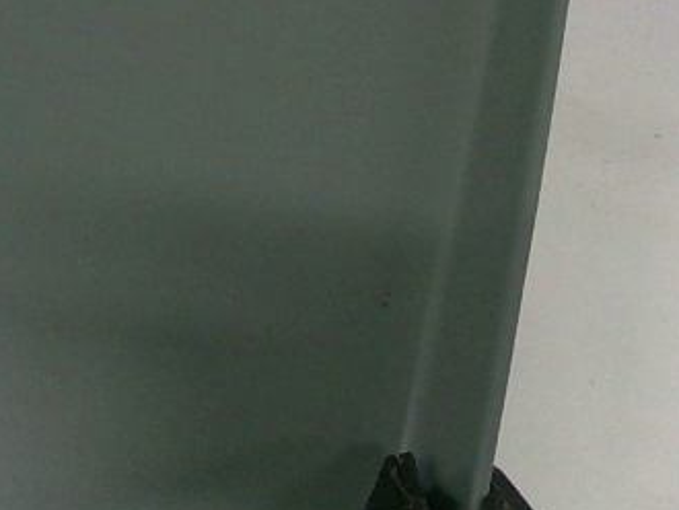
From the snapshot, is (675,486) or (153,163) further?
(675,486)

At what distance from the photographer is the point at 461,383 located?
102mm

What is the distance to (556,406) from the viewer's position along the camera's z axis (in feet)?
0.580

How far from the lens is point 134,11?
0.417 feet

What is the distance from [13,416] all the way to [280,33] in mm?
66

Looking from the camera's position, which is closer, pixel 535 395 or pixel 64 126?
pixel 64 126

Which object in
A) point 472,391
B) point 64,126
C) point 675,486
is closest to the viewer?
point 472,391

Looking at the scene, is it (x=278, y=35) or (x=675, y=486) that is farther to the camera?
(x=675, y=486)

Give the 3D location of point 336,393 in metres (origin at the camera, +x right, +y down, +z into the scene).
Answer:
(0.000, 0.019, 0.109)

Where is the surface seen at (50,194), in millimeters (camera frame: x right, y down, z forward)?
(-41, -8, 118)

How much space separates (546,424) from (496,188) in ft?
0.266

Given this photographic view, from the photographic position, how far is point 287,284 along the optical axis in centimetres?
11.3

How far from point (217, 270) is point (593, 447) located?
10.0 cm

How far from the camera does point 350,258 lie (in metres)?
0.114

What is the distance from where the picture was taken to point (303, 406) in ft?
0.357

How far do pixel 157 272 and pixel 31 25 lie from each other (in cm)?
4.4

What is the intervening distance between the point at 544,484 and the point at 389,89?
9.4cm

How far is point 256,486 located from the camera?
0.348ft

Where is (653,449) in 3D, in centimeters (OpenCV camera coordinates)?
(6.7, 4.2, 17.2)

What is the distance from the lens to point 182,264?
11.5 cm

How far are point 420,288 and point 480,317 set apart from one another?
1.1cm

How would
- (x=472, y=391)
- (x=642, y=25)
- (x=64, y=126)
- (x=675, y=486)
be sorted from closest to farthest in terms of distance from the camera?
(x=472, y=391)
(x=64, y=126)
(x=675, y=486)
(x=642, y=25)

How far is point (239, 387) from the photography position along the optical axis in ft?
0.360
